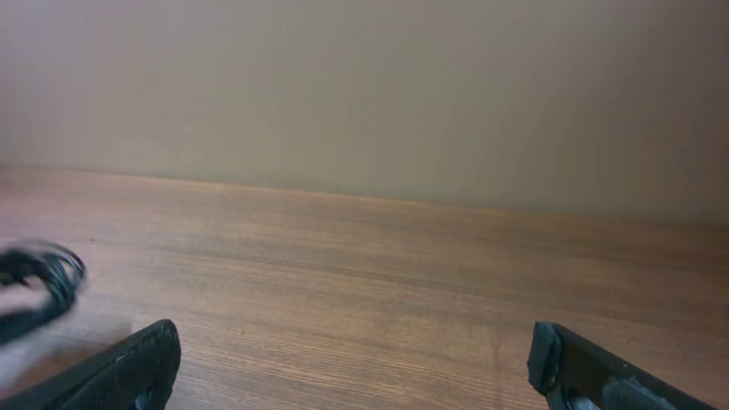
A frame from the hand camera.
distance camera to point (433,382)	30.2 centimeters.
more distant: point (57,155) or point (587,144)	Point (57,155).
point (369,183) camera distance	64.4 centimeters.
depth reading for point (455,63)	54.0 centimeters.
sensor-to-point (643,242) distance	50.8 centimeters.
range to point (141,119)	68.3 centimeters.
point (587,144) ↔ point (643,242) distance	15.7 centimeters.
